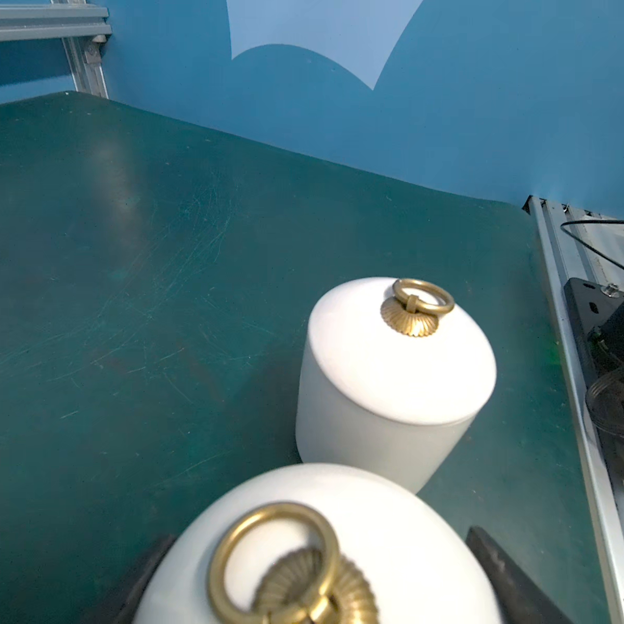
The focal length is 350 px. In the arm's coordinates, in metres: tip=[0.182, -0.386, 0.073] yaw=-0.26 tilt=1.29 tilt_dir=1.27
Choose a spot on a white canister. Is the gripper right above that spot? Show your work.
White canister: at (313, 540)
Spot straight below the gripper: (298, 602)
Offset right in the image ≈ -0.005 m (as if seen from straight overhead; perspective puts the point's pixel right of the landing spot)
Offset up in the image ≈ -0.010 m (as if seen from straight overhead; perspective puts the point's pixel above the landing spot)
Image right, in the arm's axes = (cos(yaw), sin(yaw)) = (cos(-0.26), sin(-0.26)) = (0.966, -0.257)
Image up, in the arm's axes = (-sin(yaw), cos(yaw)) = (0.257, 0.966)
Move = offset right * image right + offset up * image up = -0.005 * (0.966, -0.257) + (-0.010) * (0.257, 0.966) = (-0.007, -0.008) m
New position = tip + move = (0.182, -0.386) + (-0.007, -0.008) = (0.175, -0.394) m
Length of the move = sqrt((-0.007)^2 + (-0.008)^2) = 0.011 m
Lined up (within 0.02 m)? 0.011 < 0.02, so yes
